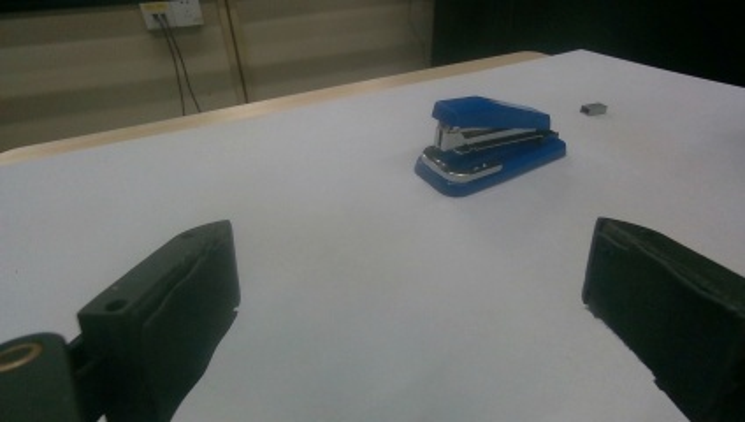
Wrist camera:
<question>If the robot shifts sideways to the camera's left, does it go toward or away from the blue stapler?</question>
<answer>away from</answer>
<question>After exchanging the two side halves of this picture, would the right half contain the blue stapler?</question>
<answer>no</answer>
